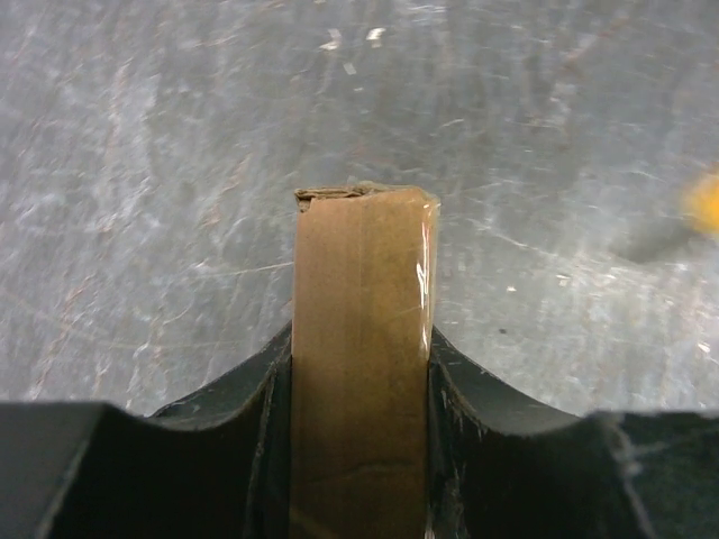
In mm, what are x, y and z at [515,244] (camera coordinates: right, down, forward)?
(77, -14, 227)

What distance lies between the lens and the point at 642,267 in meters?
0.219

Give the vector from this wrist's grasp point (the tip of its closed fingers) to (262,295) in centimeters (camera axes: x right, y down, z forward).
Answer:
(-5.5, -0.5, 9.5)

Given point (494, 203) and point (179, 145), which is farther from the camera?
point (179, 145)

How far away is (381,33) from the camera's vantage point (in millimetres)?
239

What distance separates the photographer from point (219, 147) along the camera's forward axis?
250 millimetres

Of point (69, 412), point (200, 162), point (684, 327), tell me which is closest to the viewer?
point (69, 412)

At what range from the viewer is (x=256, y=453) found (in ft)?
0.222

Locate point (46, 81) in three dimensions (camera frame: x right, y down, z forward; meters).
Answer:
(-0.195, -0.115, 0.266)

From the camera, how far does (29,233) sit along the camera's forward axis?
0.265 meters

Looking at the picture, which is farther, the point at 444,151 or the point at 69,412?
the point at 444,151

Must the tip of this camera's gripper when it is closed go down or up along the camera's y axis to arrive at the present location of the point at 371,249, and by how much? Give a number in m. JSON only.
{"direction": "up", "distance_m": 0.024}

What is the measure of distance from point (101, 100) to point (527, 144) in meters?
0.247

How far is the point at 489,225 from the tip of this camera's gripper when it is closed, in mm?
112

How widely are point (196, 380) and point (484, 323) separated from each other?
16.3 cm

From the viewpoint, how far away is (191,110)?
253 mm

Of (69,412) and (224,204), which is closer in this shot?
(69,412)

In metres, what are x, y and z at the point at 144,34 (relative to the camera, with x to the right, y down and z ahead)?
(-0.131, -0.140, 0.258)

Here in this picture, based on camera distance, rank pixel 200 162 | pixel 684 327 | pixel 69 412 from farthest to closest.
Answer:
pixel 200 162 → pixel 684 327 → pixel 69 412

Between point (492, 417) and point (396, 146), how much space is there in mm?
189

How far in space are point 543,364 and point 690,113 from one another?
0.145 metres

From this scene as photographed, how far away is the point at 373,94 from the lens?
0.783 feet

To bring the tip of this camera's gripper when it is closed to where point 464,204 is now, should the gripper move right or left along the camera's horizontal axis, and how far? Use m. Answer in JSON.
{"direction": "right", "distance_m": 0.054}

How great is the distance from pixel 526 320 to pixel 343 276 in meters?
0.153

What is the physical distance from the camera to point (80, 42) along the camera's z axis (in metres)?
0.263

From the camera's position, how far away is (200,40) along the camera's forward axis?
253 millimetres

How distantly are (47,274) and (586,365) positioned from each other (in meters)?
0.310
